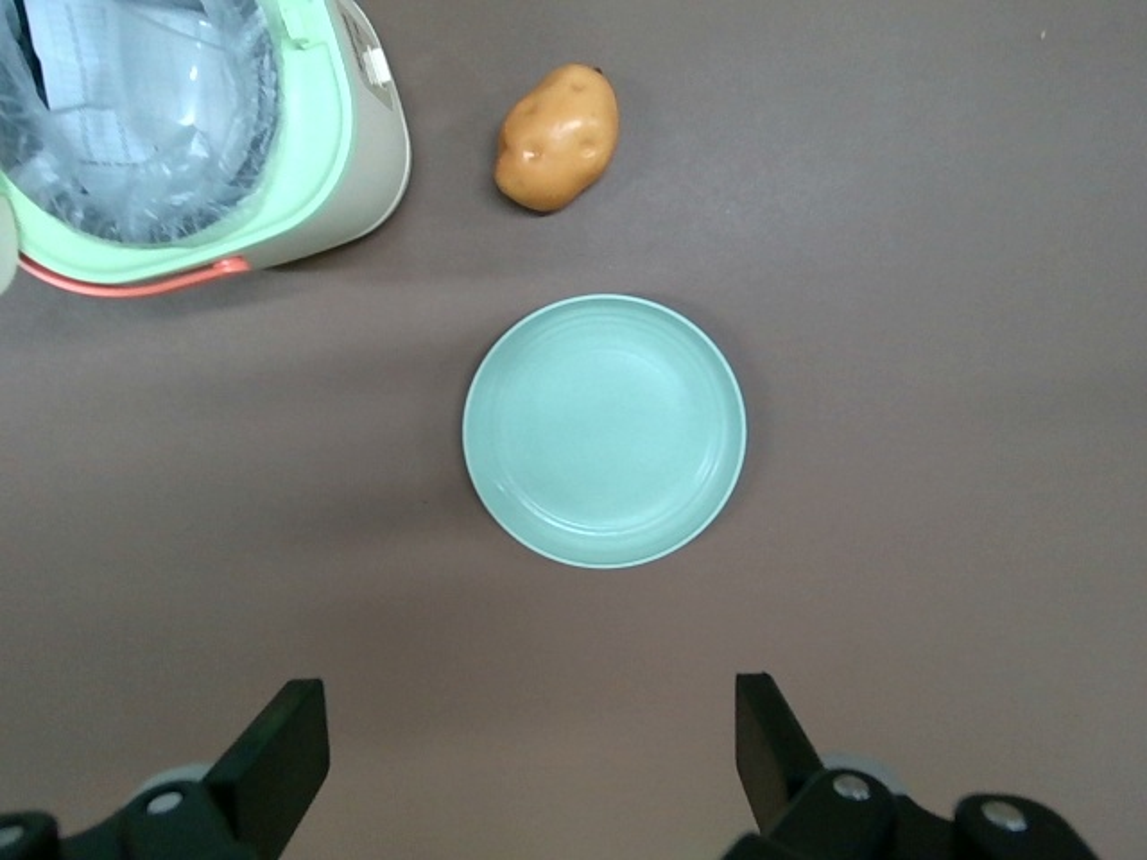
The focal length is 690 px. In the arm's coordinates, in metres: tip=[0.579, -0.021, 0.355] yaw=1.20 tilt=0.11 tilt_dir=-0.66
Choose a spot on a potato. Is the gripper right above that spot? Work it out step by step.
Potato: at (558, 140)
Spot straight below the gripper: (585, 389)
Offset right in the picture ≈ -0.011 m
Offset up in the picture ≈ 0.162 m
Picture right, in the arm's axes = (cos(yaw), sin(yaw)) = (cos(1.20), sin(1.20)) = (0.362, 0.932)
Picture up, in the arm's axes = (-sin(yaw), cos(yaw)) = (-0.932, 0.362)
Move = offset right × picture right + offset up × picture up = -0.011 × (0.362, 0.932) + 0.162 × (-0.932, 0.362) = (-0.155, 0.048) m
New position = tip + move = (0.579, -0.021) + (-0.155, 0.048) = (0.424, 0.027) m
Distance to move = √((-0.155)² + 0.048²) = 0.162 m
Lined up (within 0.02 m)? 0.162 ≥ 0.02, so no
